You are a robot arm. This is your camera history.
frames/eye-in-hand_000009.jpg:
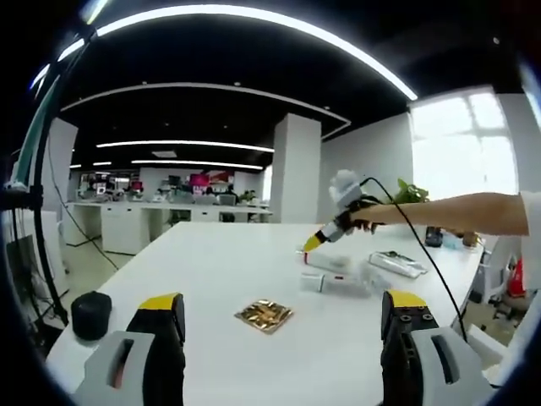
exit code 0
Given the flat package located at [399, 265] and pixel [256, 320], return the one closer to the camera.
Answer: That would be pixel [256, 320].
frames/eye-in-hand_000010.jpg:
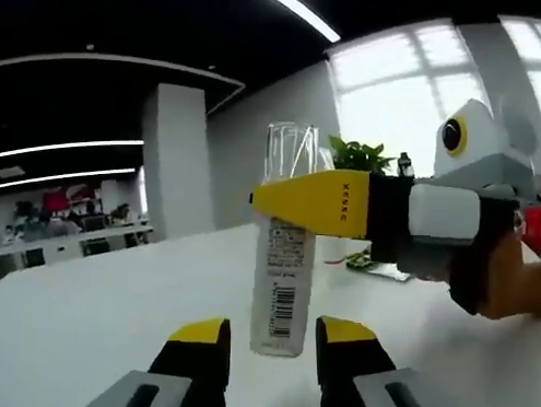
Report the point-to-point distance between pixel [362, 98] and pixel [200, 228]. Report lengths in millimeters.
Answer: Roughly 2458 mm.
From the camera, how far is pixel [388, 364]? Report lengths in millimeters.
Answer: Looks like 60 mm.
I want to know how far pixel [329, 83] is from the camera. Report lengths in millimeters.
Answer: 2352 mm.
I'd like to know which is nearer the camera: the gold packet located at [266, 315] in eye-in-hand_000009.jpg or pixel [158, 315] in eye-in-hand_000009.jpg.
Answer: The nearer one is pixel [158, 315] in eye-in-hand_000009.jpg.
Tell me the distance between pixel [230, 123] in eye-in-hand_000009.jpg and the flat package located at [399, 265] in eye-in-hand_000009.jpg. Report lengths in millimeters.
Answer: Best guess: 4135 mm.
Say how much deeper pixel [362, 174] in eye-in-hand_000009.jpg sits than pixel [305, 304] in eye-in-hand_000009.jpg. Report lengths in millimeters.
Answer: I'd say 2718 mm.
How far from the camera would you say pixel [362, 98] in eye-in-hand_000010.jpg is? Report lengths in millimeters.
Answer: Pixel [362, 98] in eye-in-hand_000010.jpg sits about 2179 mm away.
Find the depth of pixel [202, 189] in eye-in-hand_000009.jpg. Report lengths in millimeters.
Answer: Its depth is about 4760 mm.
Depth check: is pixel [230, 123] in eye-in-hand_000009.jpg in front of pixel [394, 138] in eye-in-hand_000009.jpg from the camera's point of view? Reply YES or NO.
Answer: NO.
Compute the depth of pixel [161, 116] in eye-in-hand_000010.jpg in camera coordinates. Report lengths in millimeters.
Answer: It's roughly 2497 mm from the lens.
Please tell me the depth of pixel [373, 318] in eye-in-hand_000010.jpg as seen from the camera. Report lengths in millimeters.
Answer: Around 195 mm.
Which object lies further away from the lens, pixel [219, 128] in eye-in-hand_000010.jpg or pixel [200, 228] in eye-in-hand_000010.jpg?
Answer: Pixel [219, 128] in eye-in-hand_000010.jpg, I'd say.
